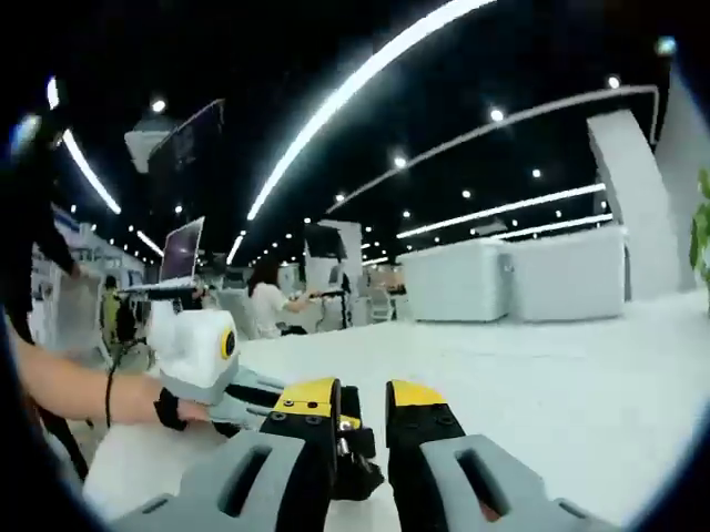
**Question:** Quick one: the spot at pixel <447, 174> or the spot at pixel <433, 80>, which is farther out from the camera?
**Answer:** The spot at pixel <447, 174>.

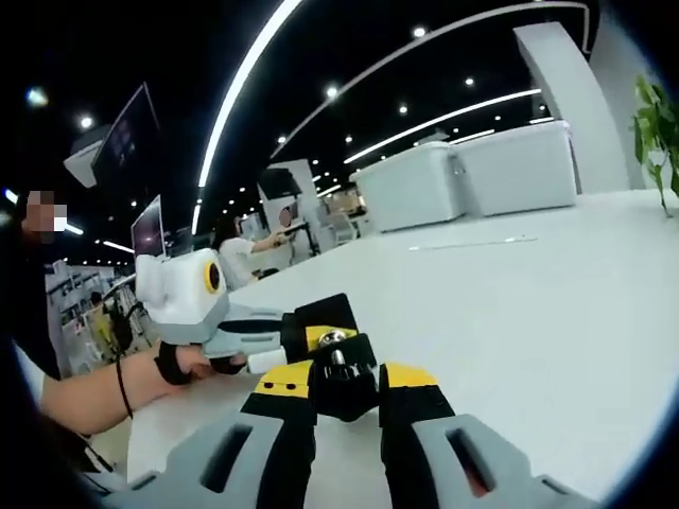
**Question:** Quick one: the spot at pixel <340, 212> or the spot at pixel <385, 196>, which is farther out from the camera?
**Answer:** The spot at pixel <340, 212>.

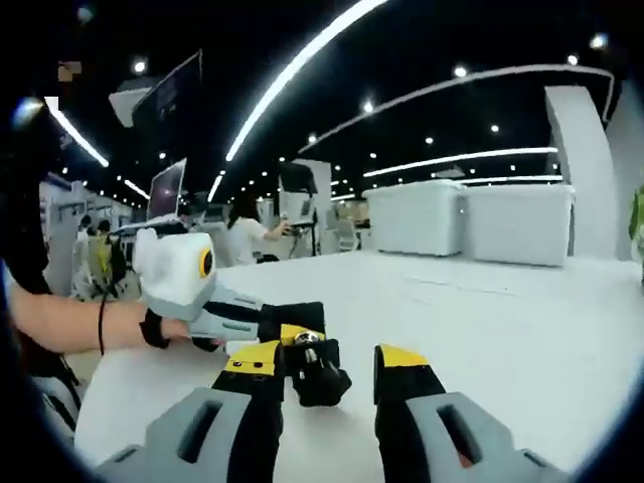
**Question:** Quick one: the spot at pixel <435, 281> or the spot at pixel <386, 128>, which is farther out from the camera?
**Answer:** The spot at pixel <386, 128>.

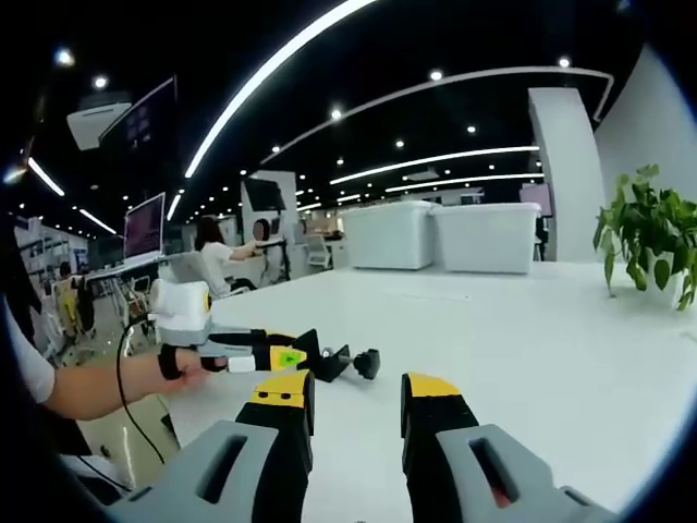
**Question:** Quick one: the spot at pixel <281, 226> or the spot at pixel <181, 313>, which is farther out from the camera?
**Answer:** The spot at pixel <281, 226>.

